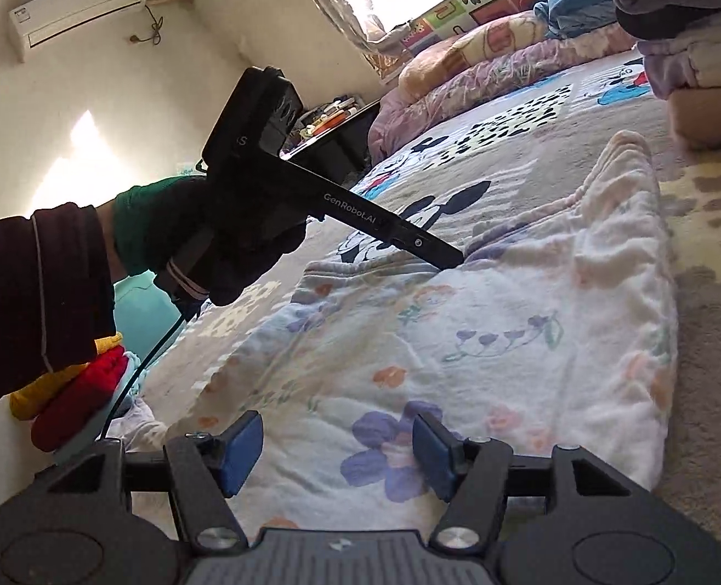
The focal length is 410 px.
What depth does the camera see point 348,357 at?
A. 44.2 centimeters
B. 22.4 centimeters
B

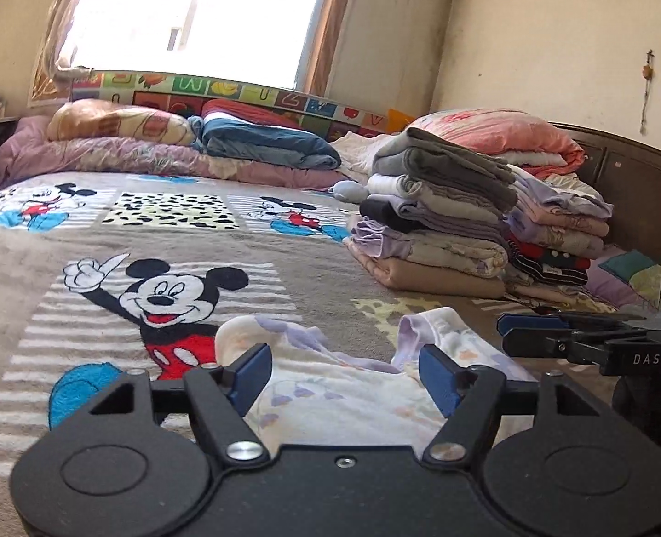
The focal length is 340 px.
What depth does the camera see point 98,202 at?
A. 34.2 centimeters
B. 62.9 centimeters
B

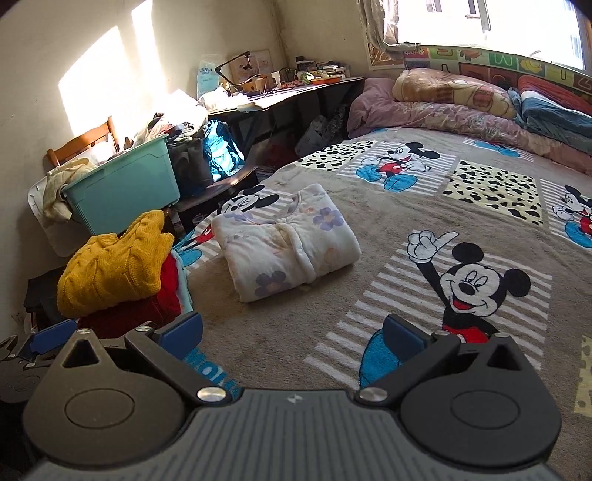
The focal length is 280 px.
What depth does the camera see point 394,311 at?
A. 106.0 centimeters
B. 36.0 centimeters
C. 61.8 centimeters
B

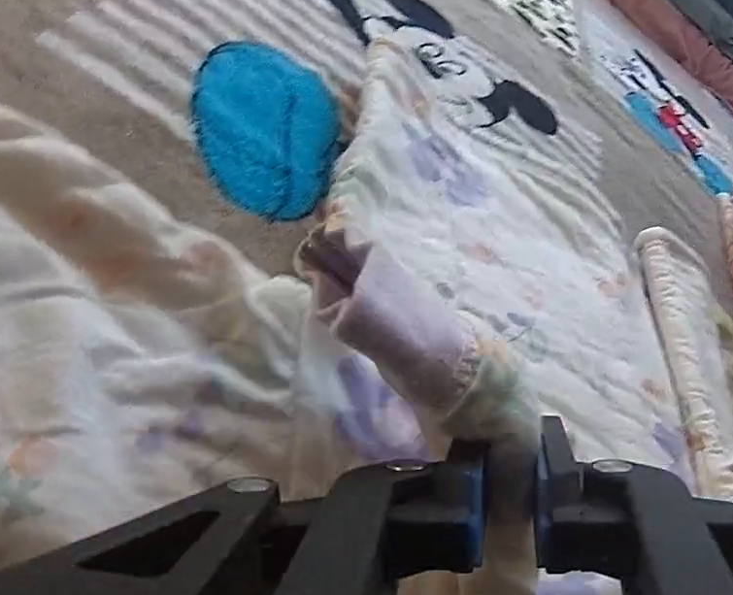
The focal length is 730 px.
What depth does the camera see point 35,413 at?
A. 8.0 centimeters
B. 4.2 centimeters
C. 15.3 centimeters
C

